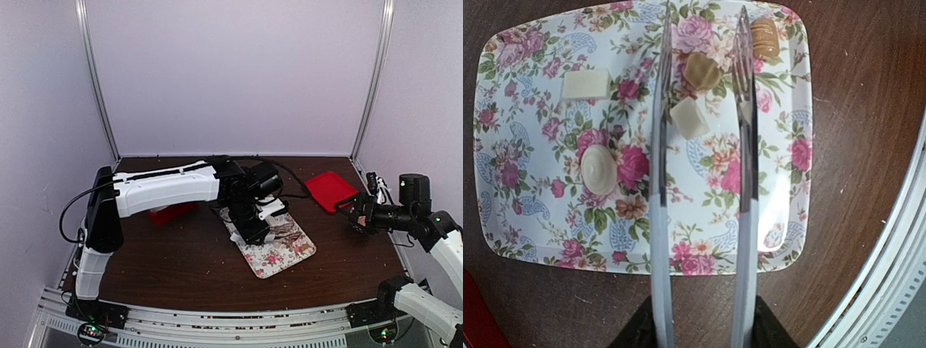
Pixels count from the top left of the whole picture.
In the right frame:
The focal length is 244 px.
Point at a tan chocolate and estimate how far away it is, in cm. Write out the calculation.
Location: (702, 70)
Edge pixels: (683, 71), (721, 71)
Size in the image = 721 - 683 = 38 px
Physical size ~ 2.5 cm
Distance from the camera = focal length * physical size / size in the image = 244 * 2.5 / 38 = 16.1 cm
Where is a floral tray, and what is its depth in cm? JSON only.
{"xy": [520, 189], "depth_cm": 17.8}
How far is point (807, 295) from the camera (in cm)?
20.3
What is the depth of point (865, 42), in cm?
17.2
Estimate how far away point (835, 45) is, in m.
0.172
